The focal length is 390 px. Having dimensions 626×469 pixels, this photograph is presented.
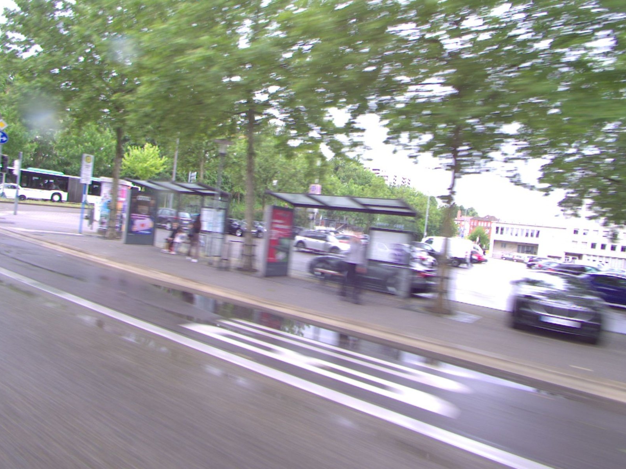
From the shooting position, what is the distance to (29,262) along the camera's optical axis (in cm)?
995

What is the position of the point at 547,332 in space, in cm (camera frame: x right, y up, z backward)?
(580, -234, -938)

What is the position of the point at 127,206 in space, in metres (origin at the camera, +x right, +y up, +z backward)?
(-7.98, 1.14, -16.79)

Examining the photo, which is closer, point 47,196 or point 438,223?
point 47,196

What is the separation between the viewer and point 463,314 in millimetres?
10542

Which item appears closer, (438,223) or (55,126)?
(55,126)

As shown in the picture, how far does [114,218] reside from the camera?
729 inches

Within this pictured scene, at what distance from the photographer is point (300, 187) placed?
4447 cm

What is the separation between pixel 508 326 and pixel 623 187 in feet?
34.7

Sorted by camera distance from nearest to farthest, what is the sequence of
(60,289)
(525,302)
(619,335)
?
(60,289)
(525,302)
(619,335)

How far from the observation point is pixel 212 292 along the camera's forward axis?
922 centimetres

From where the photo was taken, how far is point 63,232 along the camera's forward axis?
59.2 feet

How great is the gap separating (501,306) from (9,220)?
24.4 meters

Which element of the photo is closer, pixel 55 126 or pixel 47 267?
pixel 47 267

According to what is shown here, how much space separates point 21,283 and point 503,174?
39.2ft

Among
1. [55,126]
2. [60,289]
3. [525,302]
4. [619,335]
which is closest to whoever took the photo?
[60,289]

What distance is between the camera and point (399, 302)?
10888 millimetres

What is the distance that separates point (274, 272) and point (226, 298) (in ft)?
13.8

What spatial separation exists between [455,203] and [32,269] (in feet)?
34.3

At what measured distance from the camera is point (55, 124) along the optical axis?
18722mm

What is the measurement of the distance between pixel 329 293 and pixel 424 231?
63.5 meters

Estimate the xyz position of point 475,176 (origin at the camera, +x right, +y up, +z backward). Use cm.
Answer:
(505, 175, -1195)

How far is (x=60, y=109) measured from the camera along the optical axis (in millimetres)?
15698
